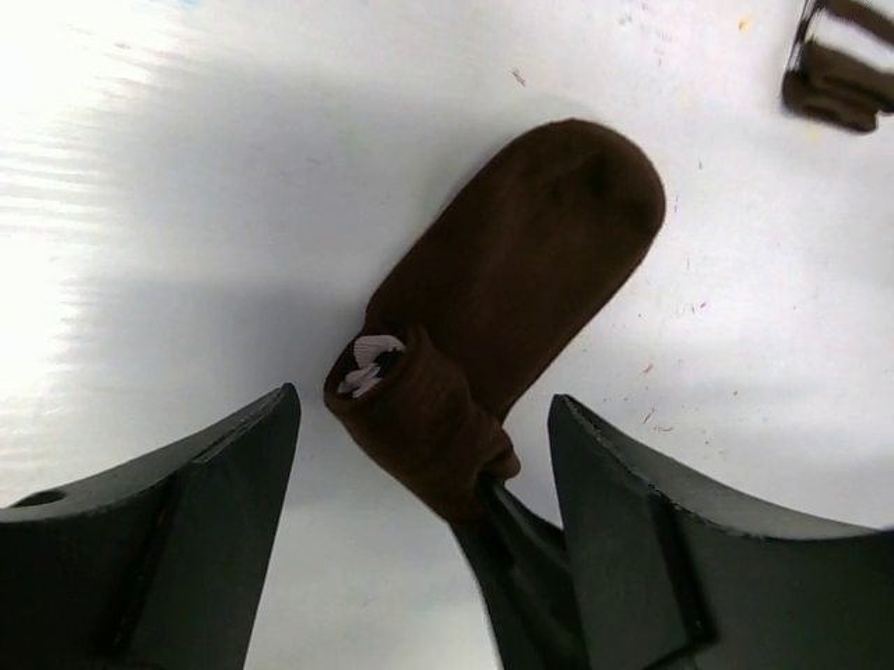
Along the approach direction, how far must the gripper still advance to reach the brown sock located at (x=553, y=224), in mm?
84 mm
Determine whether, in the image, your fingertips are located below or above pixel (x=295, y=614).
above
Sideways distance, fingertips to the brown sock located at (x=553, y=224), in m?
right by 0.046 m
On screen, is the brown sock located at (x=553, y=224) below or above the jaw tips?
above
